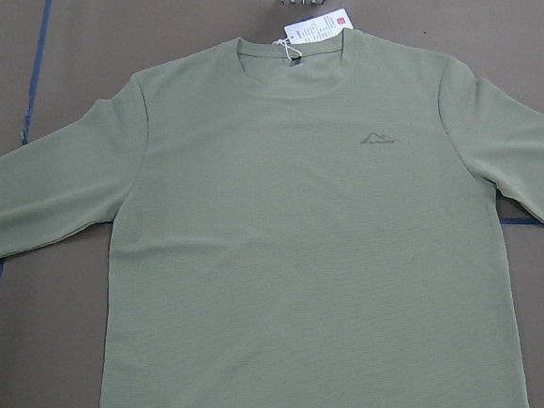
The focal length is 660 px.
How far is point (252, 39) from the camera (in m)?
1.014
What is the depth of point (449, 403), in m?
0.808
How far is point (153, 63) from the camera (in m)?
0.988
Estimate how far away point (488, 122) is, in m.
0.950
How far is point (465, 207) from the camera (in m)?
0.903
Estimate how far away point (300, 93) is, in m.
0.972
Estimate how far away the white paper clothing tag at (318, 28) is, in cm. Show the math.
Edge pixels: (287, 38), (349, 17)
Actual size ~ 10.3 cm
Size in pixels = sqrt((349 - 287)**2 + (38 - 17)**2) = 65 px
Distance from the camera = focal length * actual size / size in pixels = 660 * 10.3 / 65 = 104.6 cm
